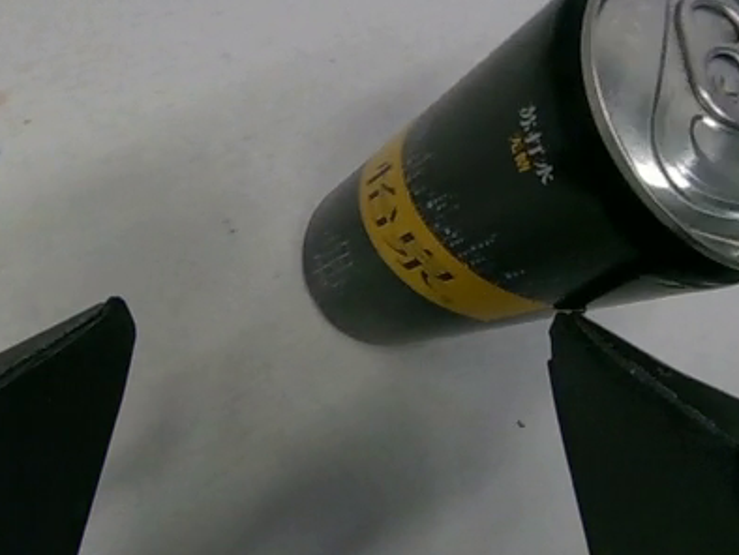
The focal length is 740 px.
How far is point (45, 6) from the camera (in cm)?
23.8
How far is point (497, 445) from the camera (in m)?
0.241
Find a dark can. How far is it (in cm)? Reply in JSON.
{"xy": [646, 147], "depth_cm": 10.5}
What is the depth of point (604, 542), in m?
0.114
